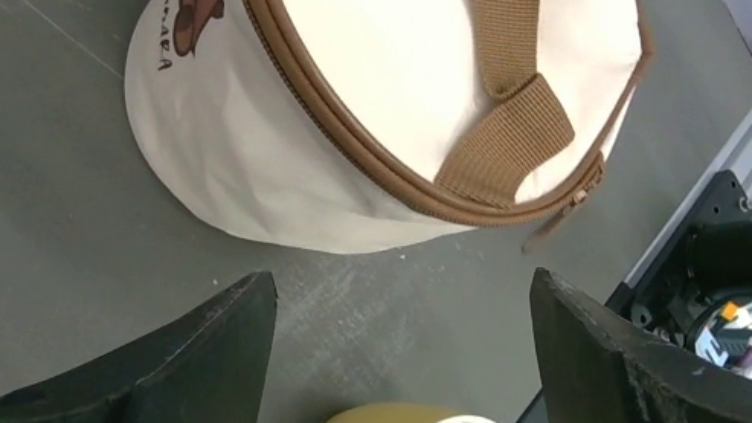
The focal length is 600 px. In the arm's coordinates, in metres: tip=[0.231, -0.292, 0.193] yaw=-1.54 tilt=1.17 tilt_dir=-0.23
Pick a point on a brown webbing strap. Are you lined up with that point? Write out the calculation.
Brown webbing strap: at (504, 11)
Spot straight below the gripper: (223, 316)
Offset right in the picture ≈ 0.043 m
Offset up in the picture ≈ 0.092 m
Picture right, in the arm's axes = (cos(yaw), sin(yaw)) = (cos(-1.54), sin(-1.54)) = (0.031, -1.000)
Picture up, in the arm's axes = (-sin(yaw), cos(yaw)) = (1.000, 0.031)
Move = offset right × picture right + offset up × picture up = 0.043 × (0.031, -1.000) + 0.092 × (1.000, 0.031) = (0.093, -0.040) m
Target = tip + move = (0.231, -0.292) + (0.093, -0.040) = (0.324, -0.332) m
Length of the move = √(0.093² + (-0.040)²) = 0.101 m
Lined up (within 0.02 m)? 0.101 ≥ 0.02, so no
